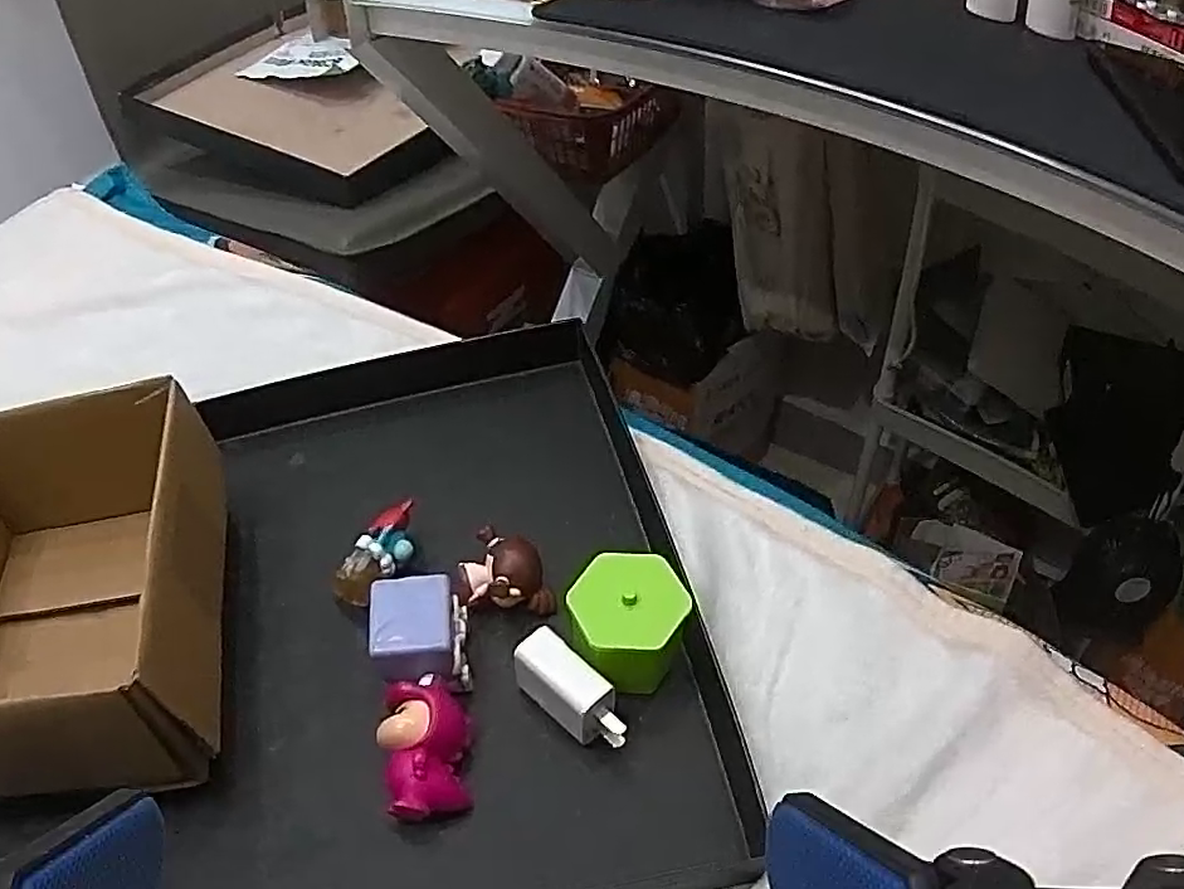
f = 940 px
Q1. The cardboard box seen at (x=47, y=635) vs the purple block toy seen at (x=410, y=630): which is smaller in real life?
A1. the purple block toy

Q2. Is the pink toy seen at (x=424, y=732) narrower than 7.4 centimetres or not?
A2. yep

Q3. Someone wants to drag the cardboard box seen at (x=47, y=635) to the purple block toy seen at (x=410, y=630). Do they drag it right or left in the picture?
A3. right

Q4. the move from the black tray seen at (x=284, y=863) to the white charger seen at (x=564, y=686) in camera left/right, up/down, forward/back? No need to be exact.
A4. right by 12 centimetres / up by 8 centimetres / forward by 0 centimetres

Q5. Horizontal position check: is the green hexagonal container seen at (x=627, y=607) right or left of the pink toy seen at (x=424, y=732) in the image?
A5. right

Q6. To place the black tray seen at (x=284, y=863) at the purple block toy seen at (x=410, y=630), would a person move it down or up in the picture?
A6. up

